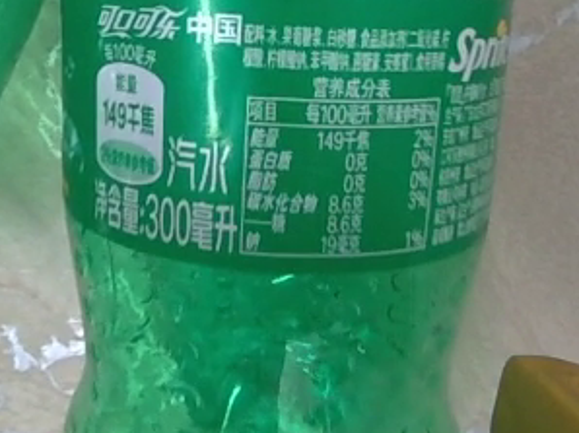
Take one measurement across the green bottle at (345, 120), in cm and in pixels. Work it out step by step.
Physical size ~ 5.3 cm
Endpoints: (65, 120), (498, 120)
Apparent size = 498 - 65 = 433 px
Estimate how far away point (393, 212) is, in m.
0.087
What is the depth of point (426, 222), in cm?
9.0
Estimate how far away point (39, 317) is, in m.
0.160
